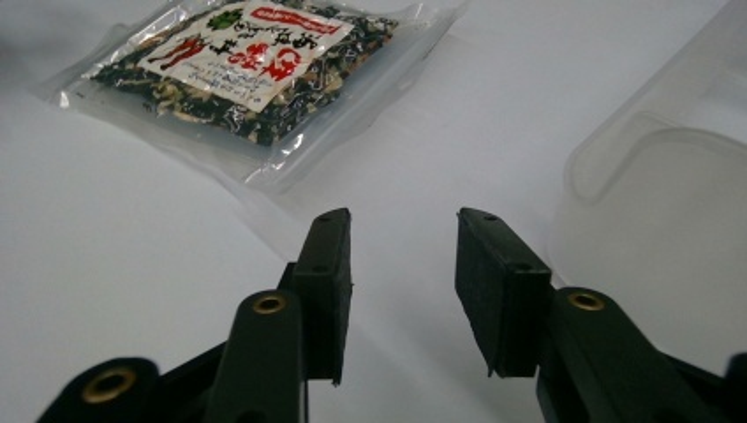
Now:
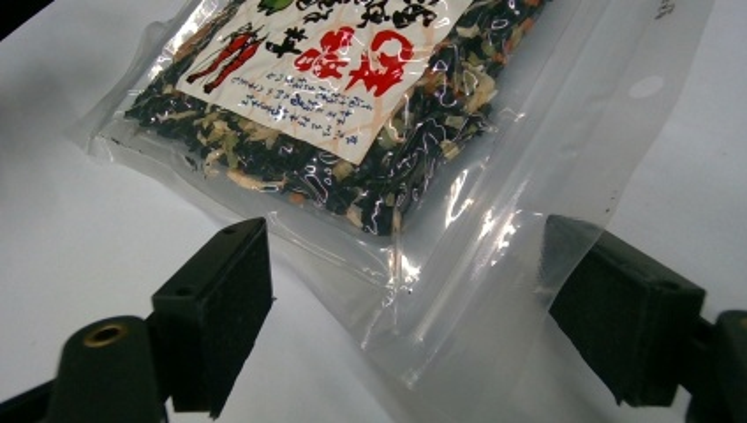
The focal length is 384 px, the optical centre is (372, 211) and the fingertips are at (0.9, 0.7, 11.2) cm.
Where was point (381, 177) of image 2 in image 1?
[271, 118]
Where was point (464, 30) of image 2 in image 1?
[331, 54]
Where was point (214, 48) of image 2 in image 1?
[170, 44]
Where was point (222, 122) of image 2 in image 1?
[173, 86]
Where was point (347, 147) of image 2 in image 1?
[254, 103]
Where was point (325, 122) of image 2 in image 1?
[242, 90]
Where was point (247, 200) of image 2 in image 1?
[183, 130]
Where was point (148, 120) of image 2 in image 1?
[112, 83]
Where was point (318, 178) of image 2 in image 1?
[234, 118]
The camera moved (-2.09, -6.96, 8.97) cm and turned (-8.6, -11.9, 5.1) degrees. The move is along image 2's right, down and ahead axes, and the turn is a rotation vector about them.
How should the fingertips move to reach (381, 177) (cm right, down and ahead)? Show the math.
Same point in image 1: (271, 118)
Lens distortion: small
Corrected for the turn = (271, 118) rotated by (8.6, 11.9, -5.1) degrees = (340, 65)
Disparity in y = 65 - 177 = -112 px
Pixels from centre = 65 - 211 = -146 px
Depth = (focal length × move down - pixels from centre × move ahead) / disparity = (384 × (-6.96) - (-146) × 8.97) / (-112) = (-2672.64 - (-1309.62)) / (-112) = -1363.02 / (-112) = 12.2 cm
Right of the camera = (x - centre x) × depth / focal length = (381 - 372) × 12.2 / 384 = 0.3 cm
Down from the camera = (y - centre y) × depth / focal length = (177 - 211) × 12.2 / 384 = -1.1 cm
From the fingertips = (right, down, depth) - fingertips = (0.3, -1.1, 12.2) - (0.9, 0.7, 11.2) = (-0.6, -1.8, 1.0) cm
Between the fingers? maybe
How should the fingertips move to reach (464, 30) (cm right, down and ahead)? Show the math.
Same point in image 1: (331, 54)
Lens distortion: small
Corrected for the turn = (331, 54) rotated by (8.6, 11.9, -5.1) degrees = (393, -16)
Disparity in x = 393 - 464 = -71 px
Pixels from centre = 393 - 372 = 21 px
Depth = (focal length × move right - pixels from centre × move ahead) / disparity = (384 × (-2.09) - 21 × 8.97) / (-71) = (-802.56 - 188.37) / (-71) = -990.93 / (-71) = 14.0 cm
Right of the camera = (x - centre x) × depth / focal length = (464 - 372) × 14.0 / 384 = 3.4 cm
Down from the camera = (y - centre y) × depth / focal length = (30 - 211) × 14.0 / 384 = -6.6 cm
From the fingertips = (right, down, depth) - fingertips = (3.4, -6.6, 14.0) - (0.9, 0.7, 11.2) = (2.5, -7.3, 2.8) cm
Between the fingers? no
